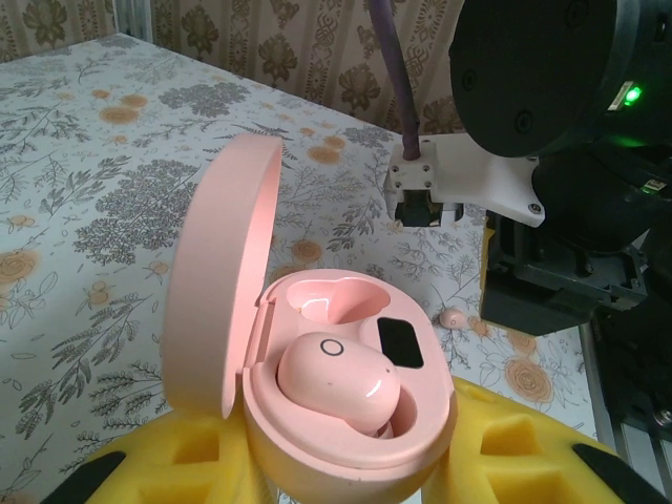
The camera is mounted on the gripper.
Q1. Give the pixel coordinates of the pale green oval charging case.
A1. I'd need a view that shows the pale green oval charging case, and this one doesn't.

Q2. Can the camera see the lid right now?
A2. Yes

